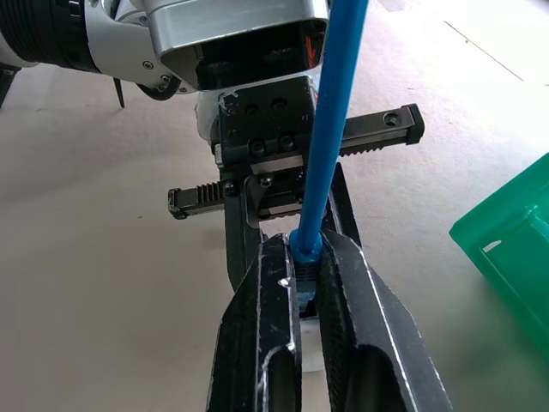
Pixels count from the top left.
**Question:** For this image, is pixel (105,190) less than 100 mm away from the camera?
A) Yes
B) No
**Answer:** B) No

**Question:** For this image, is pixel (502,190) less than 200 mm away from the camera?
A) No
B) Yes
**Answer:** B) Yes

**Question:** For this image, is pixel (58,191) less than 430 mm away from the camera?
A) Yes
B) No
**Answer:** A) Yes

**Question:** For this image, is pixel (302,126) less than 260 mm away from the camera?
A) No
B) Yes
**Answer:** B) Yes

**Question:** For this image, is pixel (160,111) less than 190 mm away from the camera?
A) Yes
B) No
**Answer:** B) No

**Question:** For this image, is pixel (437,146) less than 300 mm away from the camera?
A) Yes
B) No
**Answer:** A) Yes

